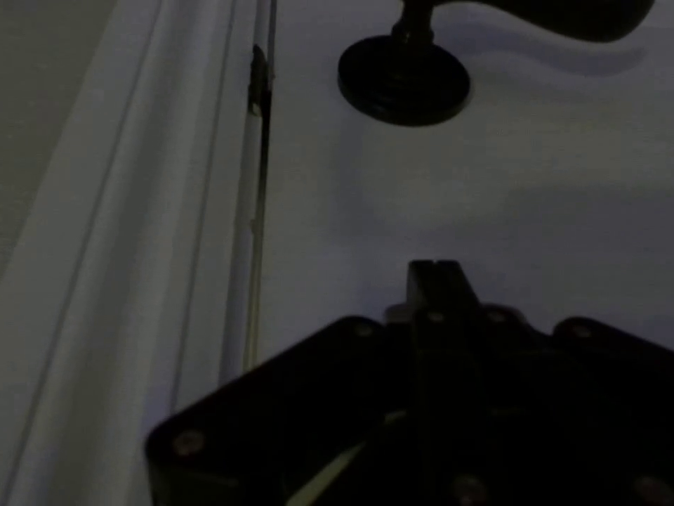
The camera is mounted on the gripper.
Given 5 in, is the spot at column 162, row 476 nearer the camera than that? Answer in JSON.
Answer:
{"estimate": true}
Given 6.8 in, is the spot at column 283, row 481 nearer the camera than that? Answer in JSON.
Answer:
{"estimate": true}
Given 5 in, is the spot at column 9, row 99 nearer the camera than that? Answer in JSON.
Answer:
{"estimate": false}
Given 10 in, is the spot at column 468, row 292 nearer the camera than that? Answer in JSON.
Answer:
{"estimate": true}
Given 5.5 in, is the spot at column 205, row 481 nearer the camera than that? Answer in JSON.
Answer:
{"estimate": true}
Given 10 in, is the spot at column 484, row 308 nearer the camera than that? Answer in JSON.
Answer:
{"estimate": true}
